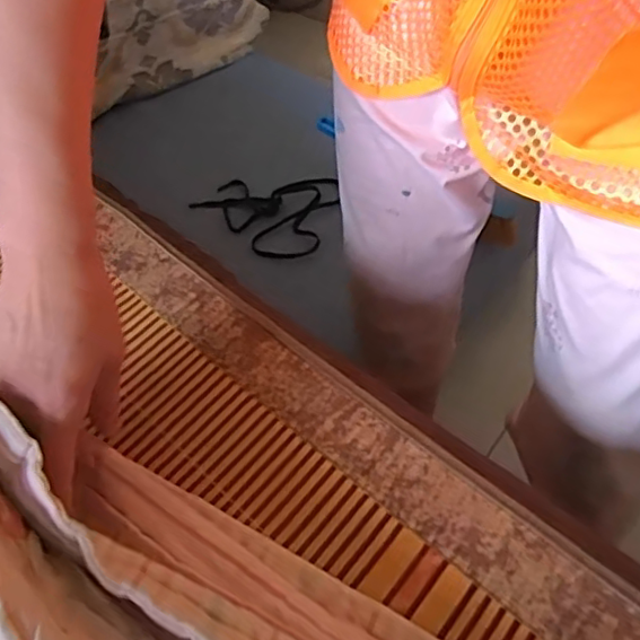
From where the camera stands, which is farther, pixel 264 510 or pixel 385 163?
pixel 385 163

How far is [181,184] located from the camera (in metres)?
1.29

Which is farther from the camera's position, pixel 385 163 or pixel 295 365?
pixel 385 163

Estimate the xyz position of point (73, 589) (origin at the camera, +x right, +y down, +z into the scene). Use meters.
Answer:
(-0.114, 0.120, 0.309)

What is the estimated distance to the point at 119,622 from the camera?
30.7cm

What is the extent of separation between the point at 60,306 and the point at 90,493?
11.1 cm

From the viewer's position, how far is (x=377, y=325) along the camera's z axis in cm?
66.7

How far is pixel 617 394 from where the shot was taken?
1.623ft

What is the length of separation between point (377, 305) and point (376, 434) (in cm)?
22.4

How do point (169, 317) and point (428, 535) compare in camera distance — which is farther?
point (169, 317)

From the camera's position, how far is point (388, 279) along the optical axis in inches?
23.88

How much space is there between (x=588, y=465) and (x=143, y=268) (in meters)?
0.38

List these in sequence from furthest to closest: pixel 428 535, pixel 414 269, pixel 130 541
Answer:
pixel 414 269, pixel 428 535, pixel 130 541

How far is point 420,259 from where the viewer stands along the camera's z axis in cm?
57.8

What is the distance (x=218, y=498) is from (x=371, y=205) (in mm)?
271

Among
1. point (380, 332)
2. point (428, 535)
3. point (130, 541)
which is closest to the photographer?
point (130, 541)

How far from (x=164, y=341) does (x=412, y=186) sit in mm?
231

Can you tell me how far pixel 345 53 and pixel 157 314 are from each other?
0.24 m

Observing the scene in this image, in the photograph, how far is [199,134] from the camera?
4.256ft

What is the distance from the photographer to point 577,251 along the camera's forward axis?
466 millimetres

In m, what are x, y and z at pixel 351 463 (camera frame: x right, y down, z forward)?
(0.017, 0.084, 0.423)

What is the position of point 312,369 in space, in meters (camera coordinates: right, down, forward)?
(-0.008, 0.031, 0.460)

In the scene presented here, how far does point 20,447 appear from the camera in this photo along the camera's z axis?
31.2 centimetres
